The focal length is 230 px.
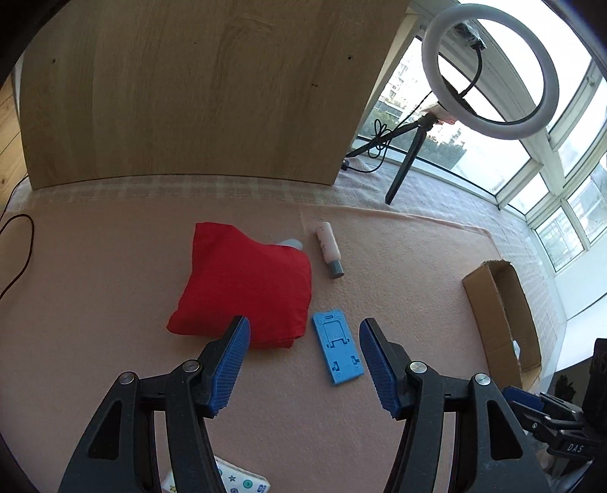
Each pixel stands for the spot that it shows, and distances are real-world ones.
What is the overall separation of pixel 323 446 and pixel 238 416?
81mm

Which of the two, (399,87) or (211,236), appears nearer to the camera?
(211,236)

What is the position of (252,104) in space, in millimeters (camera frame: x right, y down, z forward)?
(-63, -186, 237)

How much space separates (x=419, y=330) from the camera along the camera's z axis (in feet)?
0.869

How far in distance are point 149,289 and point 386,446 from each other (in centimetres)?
28.3

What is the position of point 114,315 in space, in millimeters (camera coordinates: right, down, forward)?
(-177, 53, 162)

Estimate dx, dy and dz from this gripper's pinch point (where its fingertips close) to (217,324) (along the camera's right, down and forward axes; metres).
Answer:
(-0.067, 0.015, 0.037)

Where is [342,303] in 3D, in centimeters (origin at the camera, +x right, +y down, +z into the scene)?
(4.1, 4.9, 25.1)

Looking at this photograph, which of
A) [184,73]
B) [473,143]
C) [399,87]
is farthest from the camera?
[473,143]

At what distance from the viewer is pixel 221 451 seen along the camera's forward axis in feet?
0.448

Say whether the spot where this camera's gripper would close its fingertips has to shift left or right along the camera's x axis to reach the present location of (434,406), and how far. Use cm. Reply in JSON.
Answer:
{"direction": "right", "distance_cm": 3.9}

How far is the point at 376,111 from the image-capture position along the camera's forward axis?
36.2cm

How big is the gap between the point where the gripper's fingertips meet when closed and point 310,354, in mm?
98

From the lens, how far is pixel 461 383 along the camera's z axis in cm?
6.5

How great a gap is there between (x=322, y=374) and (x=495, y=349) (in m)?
0.300

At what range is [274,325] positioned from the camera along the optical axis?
0.611 ft

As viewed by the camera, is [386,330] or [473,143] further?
[473,143]

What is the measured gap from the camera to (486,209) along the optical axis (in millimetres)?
656

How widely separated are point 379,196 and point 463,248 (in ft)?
0.716

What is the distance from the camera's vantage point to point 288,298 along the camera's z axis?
19.9 cm

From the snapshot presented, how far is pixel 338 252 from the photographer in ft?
0.877

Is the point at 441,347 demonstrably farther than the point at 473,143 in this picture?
No

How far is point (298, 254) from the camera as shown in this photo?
0.226 m

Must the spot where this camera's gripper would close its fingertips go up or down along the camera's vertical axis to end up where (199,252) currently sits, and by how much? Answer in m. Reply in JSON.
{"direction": "up", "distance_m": 0.039}

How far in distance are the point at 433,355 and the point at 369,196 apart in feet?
0.882

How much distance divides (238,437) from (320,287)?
173 mm

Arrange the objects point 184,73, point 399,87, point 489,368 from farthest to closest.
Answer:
point 399,87 → point 489,368 → point 184,73
